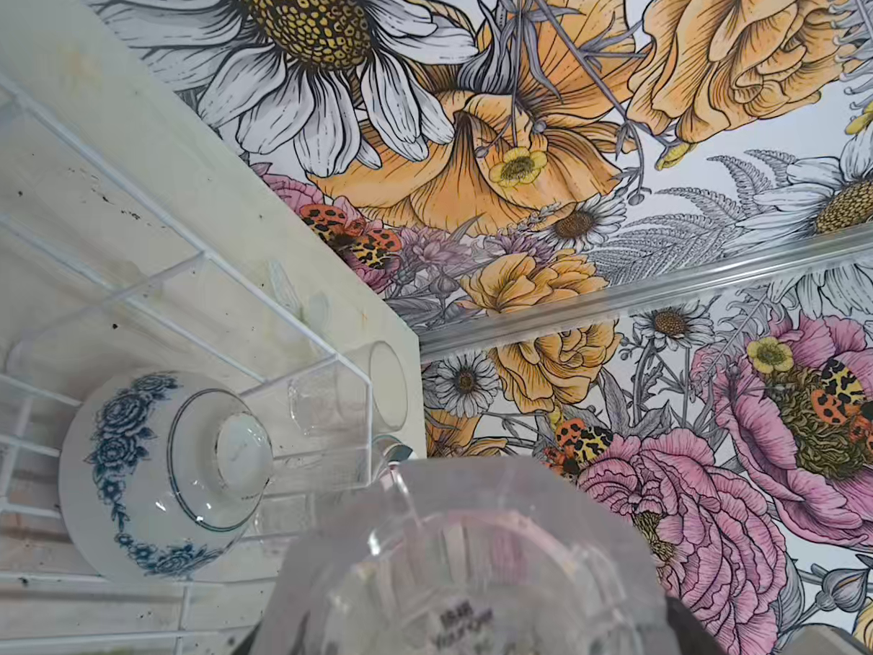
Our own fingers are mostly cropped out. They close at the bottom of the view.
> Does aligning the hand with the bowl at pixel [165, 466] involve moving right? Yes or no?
no
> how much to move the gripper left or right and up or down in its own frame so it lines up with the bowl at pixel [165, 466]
left 0.151 meters, then down 0.066 meters
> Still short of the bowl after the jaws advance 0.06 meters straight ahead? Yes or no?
yes
